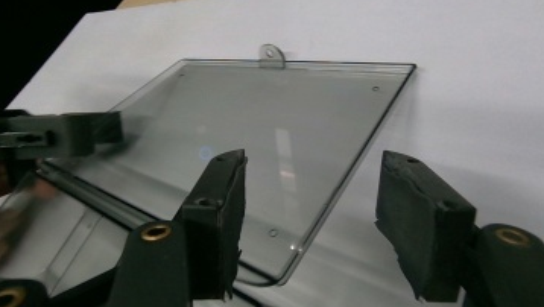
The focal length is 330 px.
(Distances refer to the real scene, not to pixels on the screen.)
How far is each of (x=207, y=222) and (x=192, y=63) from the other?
0.728 ft

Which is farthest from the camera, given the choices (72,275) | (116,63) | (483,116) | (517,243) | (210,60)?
(116,63)

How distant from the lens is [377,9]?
19.6cm

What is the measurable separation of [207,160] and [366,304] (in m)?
0.12

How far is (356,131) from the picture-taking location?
0.16 metres

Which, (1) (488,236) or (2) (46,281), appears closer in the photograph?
(1) (488,236)

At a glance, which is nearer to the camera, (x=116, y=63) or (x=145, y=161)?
(x=145, y=161)

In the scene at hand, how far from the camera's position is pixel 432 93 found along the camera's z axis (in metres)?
0.15

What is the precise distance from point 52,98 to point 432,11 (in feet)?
1.25

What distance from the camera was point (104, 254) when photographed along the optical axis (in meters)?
0.20

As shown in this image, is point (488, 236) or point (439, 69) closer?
point (488, 236)

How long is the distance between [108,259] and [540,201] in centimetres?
20.7

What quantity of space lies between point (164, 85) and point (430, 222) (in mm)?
240

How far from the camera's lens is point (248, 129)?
0.20 m

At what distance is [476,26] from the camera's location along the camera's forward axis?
0.16 m

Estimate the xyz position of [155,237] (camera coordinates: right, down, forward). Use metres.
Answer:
(-0.022, 0.016, 0.064)

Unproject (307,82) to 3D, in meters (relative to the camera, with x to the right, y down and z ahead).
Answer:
(0.021, -0.041, 0.192)

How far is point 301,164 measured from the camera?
0.539ft

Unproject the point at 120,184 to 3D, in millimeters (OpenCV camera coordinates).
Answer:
(-103, 21, 226)

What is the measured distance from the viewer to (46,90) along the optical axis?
388 mm

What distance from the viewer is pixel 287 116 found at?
18.6 cm

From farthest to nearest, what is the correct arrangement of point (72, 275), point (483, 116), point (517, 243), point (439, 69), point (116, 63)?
point (116, 63)
point (72, 275)
point (439, 69)
point (483, 116)
point (517, 243)

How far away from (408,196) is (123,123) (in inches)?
9.55
